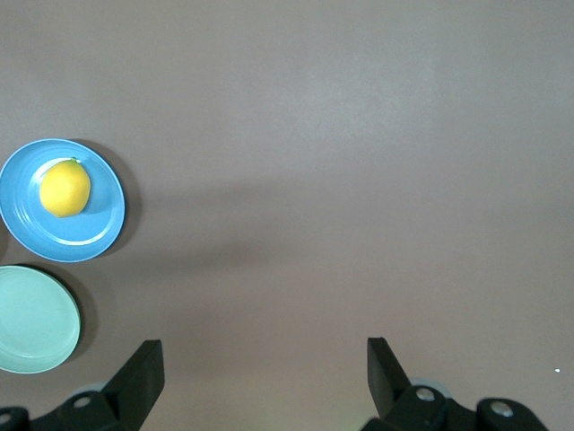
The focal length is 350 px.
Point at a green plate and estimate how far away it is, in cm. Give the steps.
Position in the image: (31, 319)
Opposite edges: (40, 270), (40, 373)
Size in the image = 373 - 270 = 103 px
Actual size ≈ 18.3 cm
Distance = focal length × actual size / size in the image = 350 × 18.3 / 103 = 62.2 cm
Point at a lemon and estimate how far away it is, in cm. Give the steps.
Position in the image: (65, 189)
Opposite edges: (53, 165), (76, 213)
Size in the image = √((76 - 53)² + (213 - 165)²) = 53 px
Actual size ≈ 7.6 cm
Distance = focal length × actual size / size in the image = 350 × 7.6 / 53 = 50.2 cm
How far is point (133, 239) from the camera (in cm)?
58.4
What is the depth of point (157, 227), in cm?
58.0
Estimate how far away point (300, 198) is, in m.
0.570
